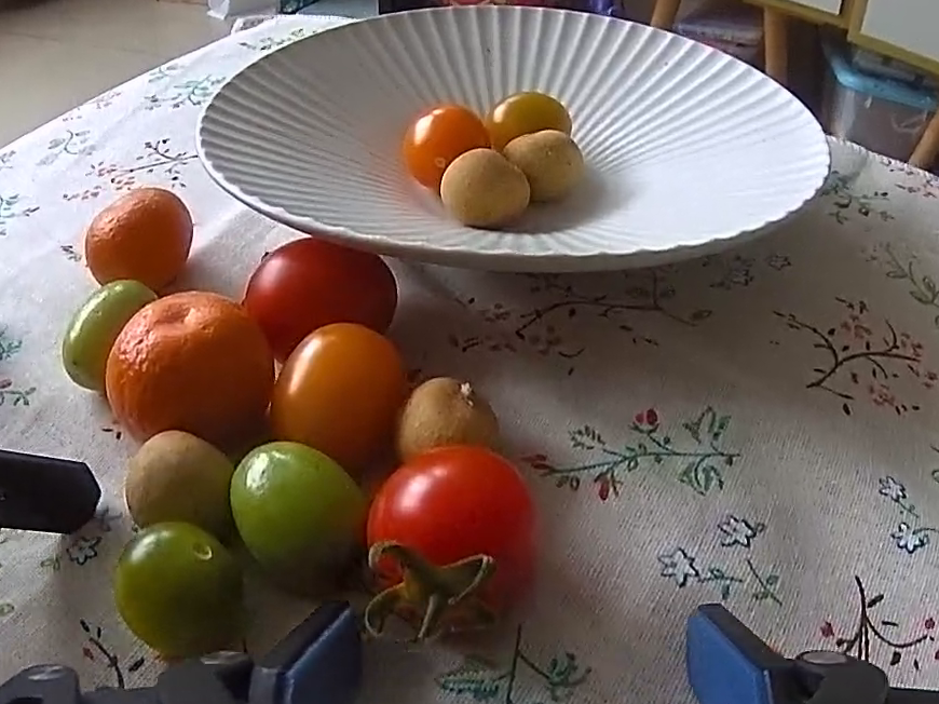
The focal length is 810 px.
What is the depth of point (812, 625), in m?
0.16
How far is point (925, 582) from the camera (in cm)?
17.0
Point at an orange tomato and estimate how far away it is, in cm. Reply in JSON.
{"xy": [441, 133], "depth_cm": 24.8}
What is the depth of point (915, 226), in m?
0.28
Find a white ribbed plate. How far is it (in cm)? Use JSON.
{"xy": [705, 152], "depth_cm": 26.2}
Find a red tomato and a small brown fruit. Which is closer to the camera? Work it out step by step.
Red tomato: at (448, 509), depth: about 14.4 cm
Small brown fruit: at (441, 416), depth: about 17.2 cm
Depths: 14.4 < 17.2
Closer to the camera: red tomato
